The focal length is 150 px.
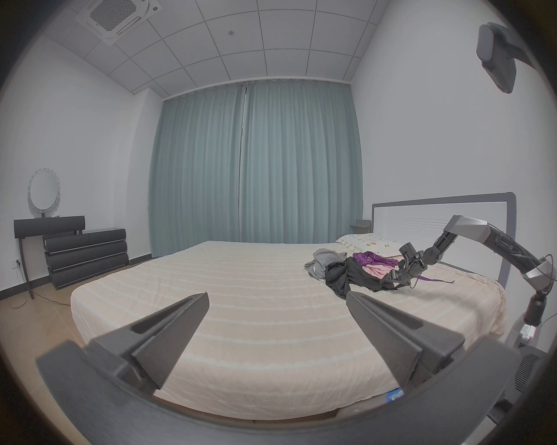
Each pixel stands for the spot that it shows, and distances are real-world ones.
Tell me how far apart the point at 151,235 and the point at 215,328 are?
8.572 feet

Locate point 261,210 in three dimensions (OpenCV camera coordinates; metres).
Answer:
(-0.221, -0.162, 1.968)

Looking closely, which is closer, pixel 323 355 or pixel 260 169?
pixel 323 355

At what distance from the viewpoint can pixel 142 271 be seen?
25.65 inches

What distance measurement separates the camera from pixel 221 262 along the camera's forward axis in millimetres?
931

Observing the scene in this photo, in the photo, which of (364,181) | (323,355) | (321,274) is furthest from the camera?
(364,181)

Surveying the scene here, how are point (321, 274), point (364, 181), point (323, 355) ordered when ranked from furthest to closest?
point (364, 181) → point (321, 274) → point (323, 355)

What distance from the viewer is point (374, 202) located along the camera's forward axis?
5.282 ft

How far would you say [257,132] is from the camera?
190.1 centimetres

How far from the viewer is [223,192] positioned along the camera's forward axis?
6.448ft

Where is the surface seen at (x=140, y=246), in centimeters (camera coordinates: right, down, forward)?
(-223.9, 40.2, 189.4)

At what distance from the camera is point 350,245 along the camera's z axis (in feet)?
4.39

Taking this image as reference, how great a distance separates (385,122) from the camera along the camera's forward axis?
1.21 metres

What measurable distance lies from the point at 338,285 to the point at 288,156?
1750mm

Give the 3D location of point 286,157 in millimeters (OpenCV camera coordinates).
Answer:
(117, -866, 1913)

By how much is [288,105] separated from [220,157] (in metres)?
1.26

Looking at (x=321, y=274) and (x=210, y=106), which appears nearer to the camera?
(x=321, y=274)

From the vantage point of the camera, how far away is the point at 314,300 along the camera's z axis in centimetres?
52.2

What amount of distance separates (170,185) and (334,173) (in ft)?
8.04

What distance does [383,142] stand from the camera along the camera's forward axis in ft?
4.36

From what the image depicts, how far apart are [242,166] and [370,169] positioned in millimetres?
1679

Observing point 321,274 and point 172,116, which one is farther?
point 172,116

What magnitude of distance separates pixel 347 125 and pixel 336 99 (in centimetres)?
48.0
